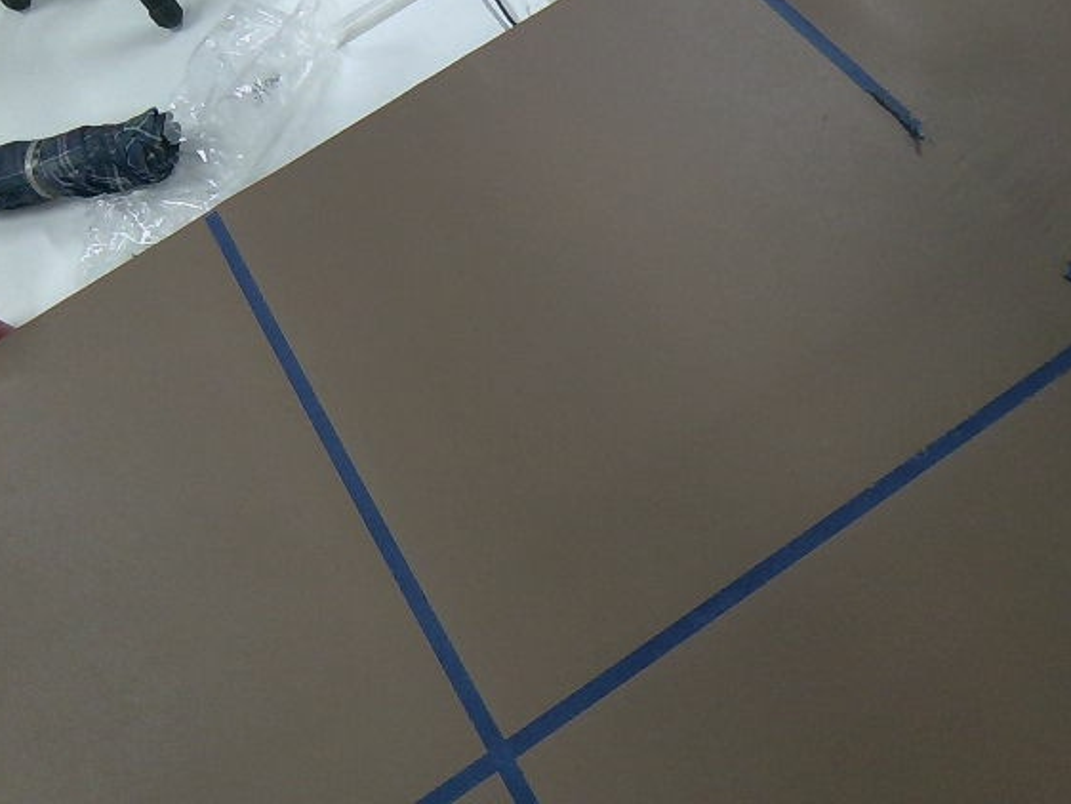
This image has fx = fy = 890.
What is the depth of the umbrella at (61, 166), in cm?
73.9
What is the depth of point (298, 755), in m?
0.459
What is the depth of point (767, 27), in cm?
59.8
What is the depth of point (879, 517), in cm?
46.1
